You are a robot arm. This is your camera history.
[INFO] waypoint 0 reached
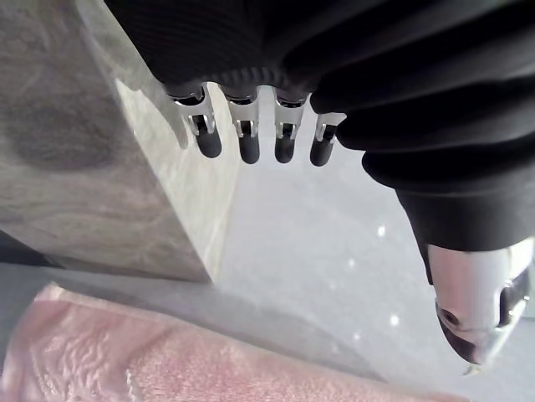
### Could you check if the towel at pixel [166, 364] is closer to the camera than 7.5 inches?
no

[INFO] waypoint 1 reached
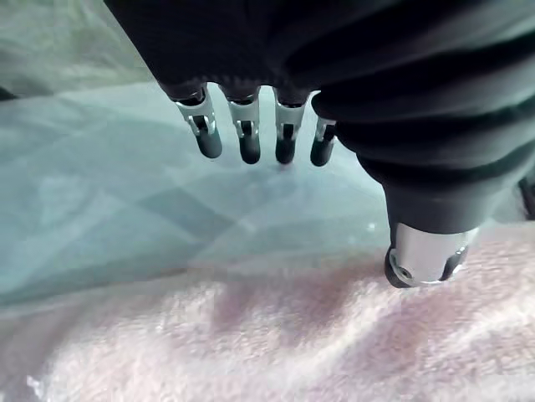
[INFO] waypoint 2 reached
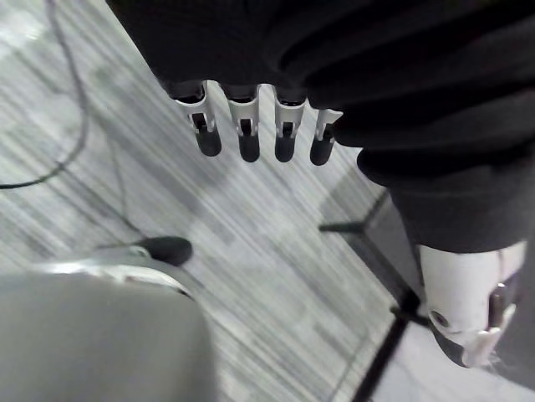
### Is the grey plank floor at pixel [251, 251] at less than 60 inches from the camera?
yes

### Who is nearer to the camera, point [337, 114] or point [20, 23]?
point [337, 114]

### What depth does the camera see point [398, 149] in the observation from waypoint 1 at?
2.3 inches

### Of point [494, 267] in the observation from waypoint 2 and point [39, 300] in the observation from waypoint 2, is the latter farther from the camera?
yes

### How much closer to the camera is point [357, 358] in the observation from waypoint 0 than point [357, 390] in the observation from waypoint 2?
15.6 inches

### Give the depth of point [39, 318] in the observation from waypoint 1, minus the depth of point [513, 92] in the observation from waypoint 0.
3.6 inches

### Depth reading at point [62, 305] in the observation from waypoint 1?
5.6 inches

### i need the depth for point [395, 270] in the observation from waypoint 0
17.8 inches

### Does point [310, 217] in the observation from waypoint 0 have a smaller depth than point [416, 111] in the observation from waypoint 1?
no

